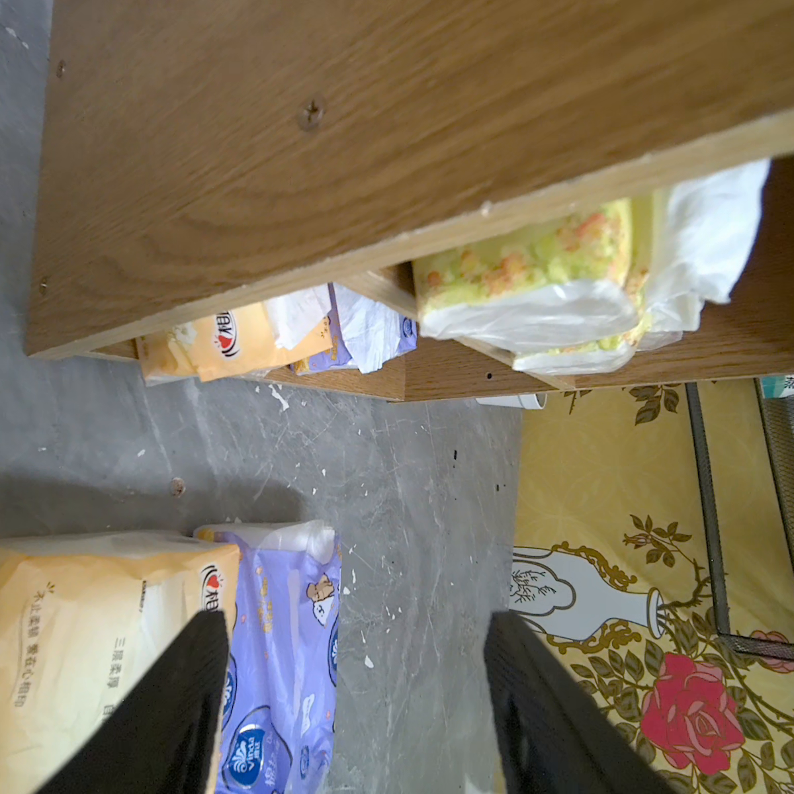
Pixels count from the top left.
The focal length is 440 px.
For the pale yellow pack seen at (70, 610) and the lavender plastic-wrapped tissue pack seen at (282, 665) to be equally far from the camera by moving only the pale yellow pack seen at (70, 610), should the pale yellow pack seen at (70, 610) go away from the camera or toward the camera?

away from the camera

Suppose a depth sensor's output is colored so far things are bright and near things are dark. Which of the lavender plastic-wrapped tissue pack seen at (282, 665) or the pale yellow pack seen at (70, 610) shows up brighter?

the lavender plastic-wrapped tissue pack

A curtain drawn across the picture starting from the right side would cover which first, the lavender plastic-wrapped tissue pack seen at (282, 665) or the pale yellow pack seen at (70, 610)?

the lavender plastic-wrapped tissue pack

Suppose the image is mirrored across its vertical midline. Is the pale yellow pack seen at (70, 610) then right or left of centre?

right

